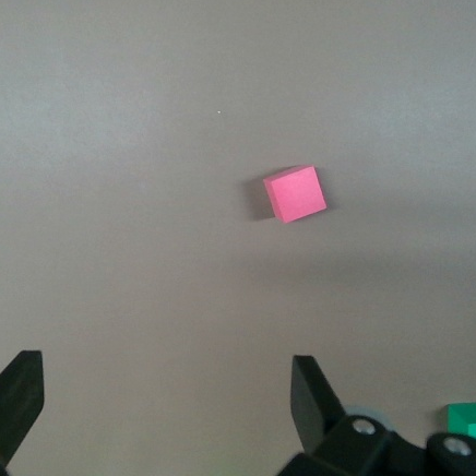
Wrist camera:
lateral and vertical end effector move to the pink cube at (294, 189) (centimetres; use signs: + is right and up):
(13.9, 6.6)
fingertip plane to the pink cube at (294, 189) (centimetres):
39.5
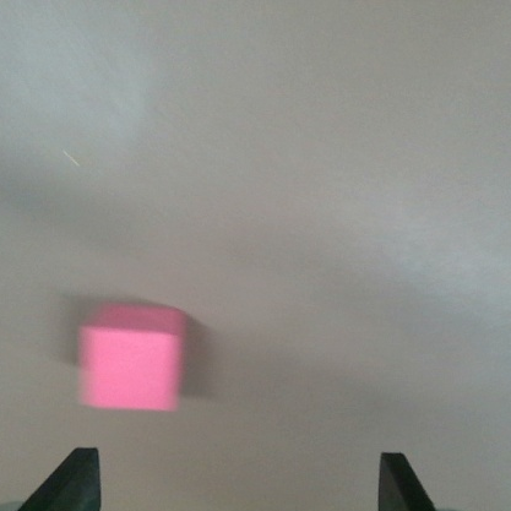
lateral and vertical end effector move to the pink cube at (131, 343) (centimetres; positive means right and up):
(-8.6, 1.7)
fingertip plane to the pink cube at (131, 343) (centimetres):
16.8
